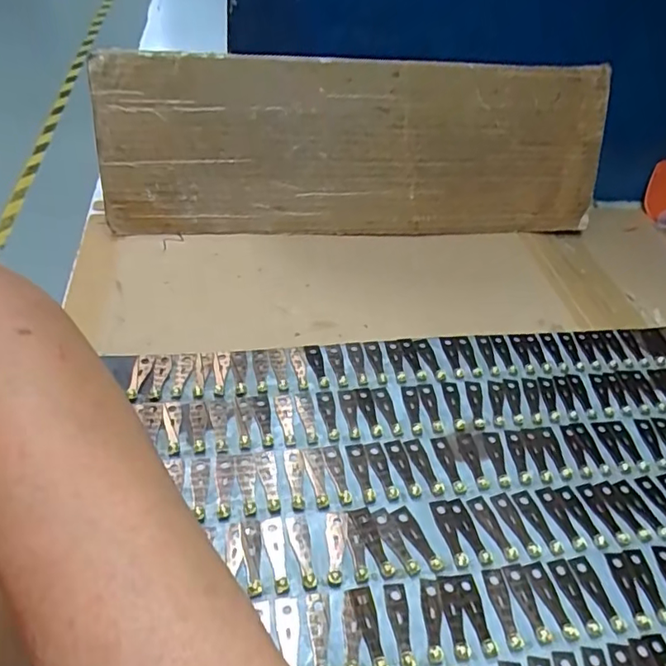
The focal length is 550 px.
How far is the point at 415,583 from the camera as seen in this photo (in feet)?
0.825

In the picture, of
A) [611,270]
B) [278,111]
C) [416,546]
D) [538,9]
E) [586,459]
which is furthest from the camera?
[538,9]

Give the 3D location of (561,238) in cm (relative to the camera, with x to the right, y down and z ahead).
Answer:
(21.6, -8.9, 52.1)

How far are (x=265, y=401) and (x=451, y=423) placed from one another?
107 mm

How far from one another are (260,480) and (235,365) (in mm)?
79

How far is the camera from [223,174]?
1.497 ft

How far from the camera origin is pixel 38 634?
123 millimetres

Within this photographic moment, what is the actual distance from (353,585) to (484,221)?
355 millimetres

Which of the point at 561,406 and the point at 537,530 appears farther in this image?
the point at 561,406

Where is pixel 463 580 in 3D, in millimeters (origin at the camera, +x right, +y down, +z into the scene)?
(60, 114, 255)

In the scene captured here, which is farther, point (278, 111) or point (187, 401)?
point (278, 111)

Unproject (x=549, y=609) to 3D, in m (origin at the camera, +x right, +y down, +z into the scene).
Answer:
(0.098, 0.125, 0.249)

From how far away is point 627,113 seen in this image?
1.884 ft

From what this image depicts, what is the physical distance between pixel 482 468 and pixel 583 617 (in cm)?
8.0

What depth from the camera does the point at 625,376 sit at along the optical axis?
0.358 m

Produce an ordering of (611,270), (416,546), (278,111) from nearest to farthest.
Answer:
(416,546)
(278,111)
(611,270)

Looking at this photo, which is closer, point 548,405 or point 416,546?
point 416,546

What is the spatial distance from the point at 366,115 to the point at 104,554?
403 mm

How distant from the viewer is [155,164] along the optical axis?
1.421 feet

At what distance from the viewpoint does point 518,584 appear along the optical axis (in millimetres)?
256

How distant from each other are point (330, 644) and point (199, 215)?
0.338m

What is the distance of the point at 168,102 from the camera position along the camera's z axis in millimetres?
426

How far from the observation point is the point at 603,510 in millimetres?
287
